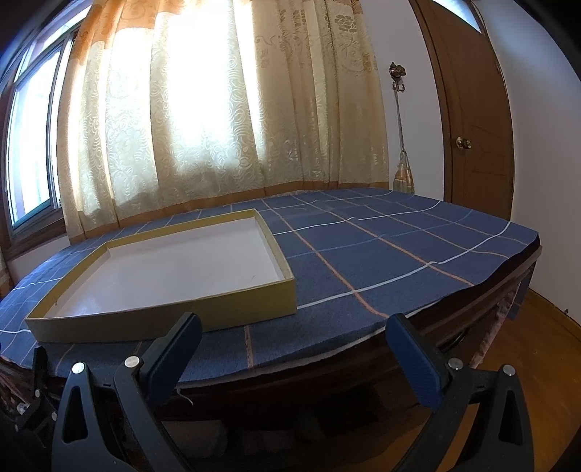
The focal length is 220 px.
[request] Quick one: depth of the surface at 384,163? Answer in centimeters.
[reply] 68.6 centimeters
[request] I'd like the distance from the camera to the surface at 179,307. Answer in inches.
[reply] 5.3 inches
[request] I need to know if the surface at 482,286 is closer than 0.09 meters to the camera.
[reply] No
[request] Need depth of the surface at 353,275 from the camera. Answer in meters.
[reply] 0.207 meters
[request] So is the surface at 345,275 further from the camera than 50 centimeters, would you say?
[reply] No
